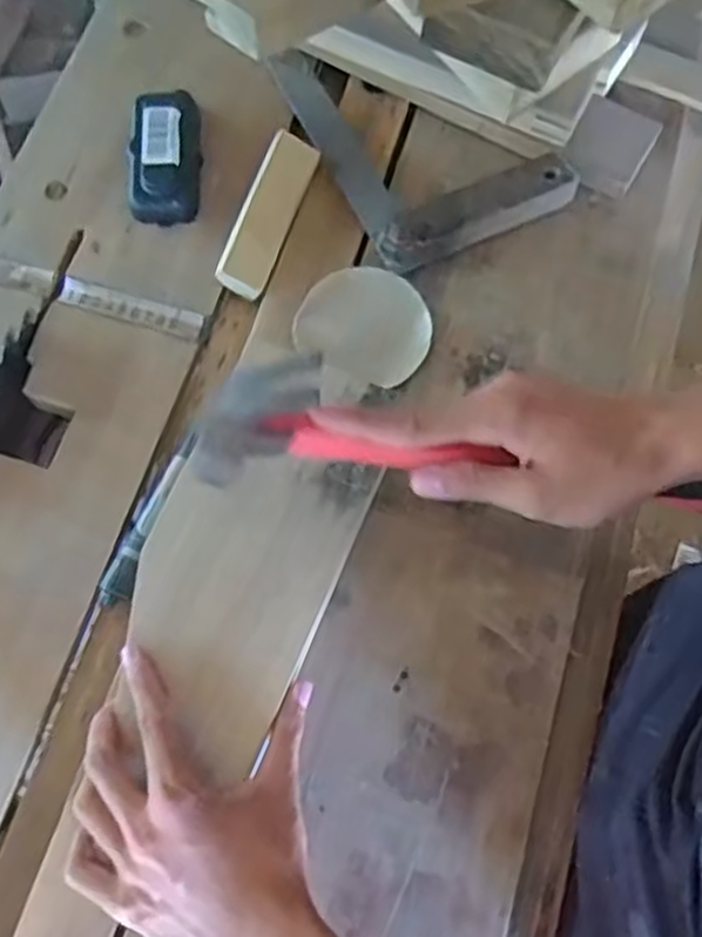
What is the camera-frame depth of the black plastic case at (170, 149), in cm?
61.1
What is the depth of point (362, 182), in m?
0.597
